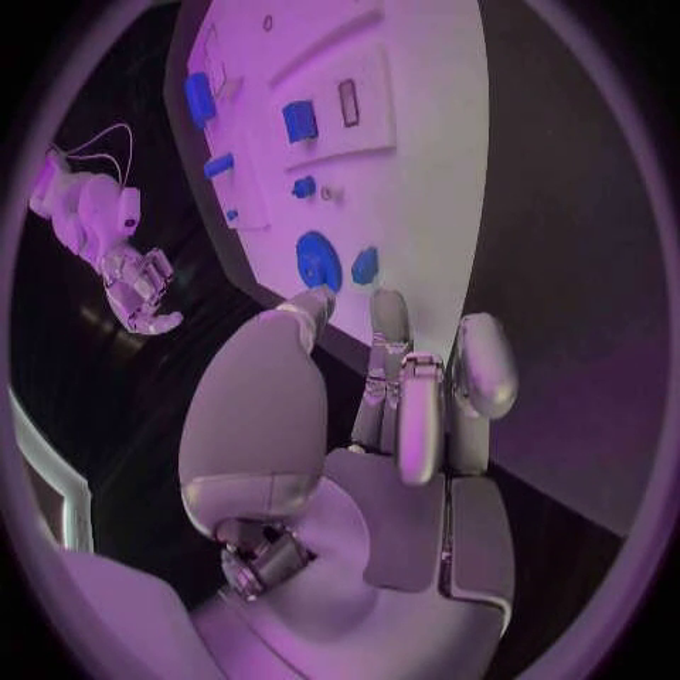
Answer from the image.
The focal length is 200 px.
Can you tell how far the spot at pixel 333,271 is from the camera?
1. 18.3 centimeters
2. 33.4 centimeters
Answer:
1.
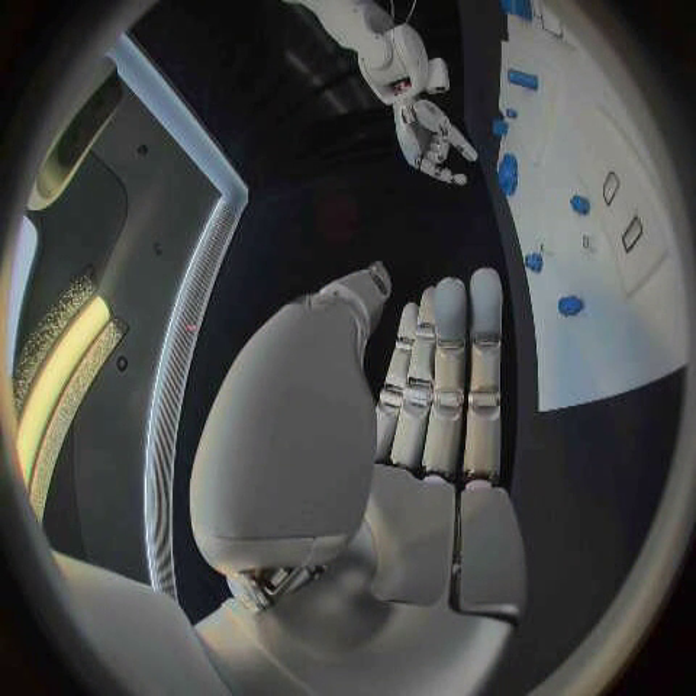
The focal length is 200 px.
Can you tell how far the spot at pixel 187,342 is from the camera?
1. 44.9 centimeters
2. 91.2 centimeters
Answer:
2.
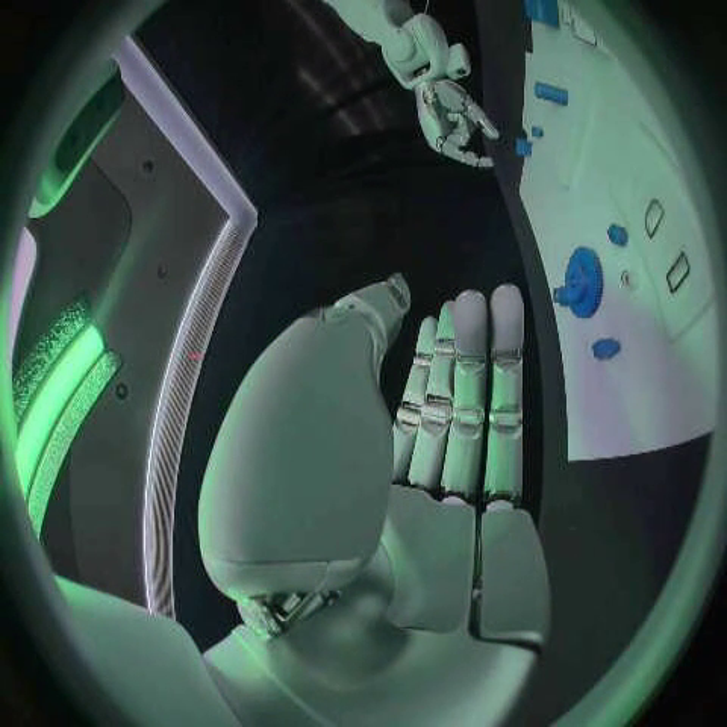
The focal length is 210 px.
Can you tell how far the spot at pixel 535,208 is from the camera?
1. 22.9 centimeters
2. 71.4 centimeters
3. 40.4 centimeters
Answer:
1.
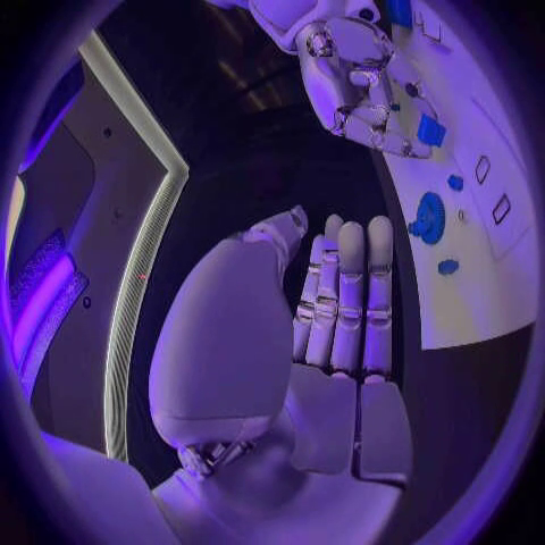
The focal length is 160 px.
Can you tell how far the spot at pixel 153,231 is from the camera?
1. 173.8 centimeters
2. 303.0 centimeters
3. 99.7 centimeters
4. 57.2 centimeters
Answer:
3.
